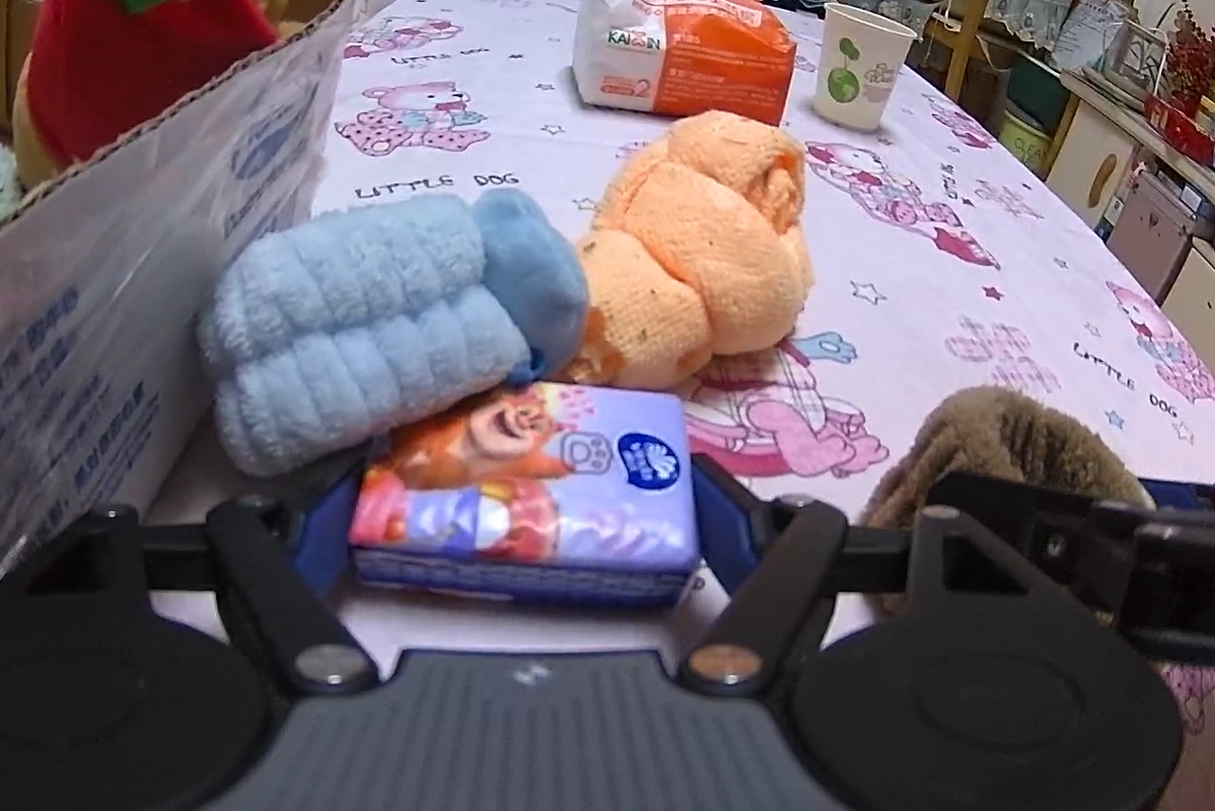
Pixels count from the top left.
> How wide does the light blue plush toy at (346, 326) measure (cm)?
~4.3 centimetres
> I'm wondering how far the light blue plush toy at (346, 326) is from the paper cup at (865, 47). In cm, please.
~38.4 centimetres
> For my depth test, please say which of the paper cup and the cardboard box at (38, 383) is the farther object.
The paper cup
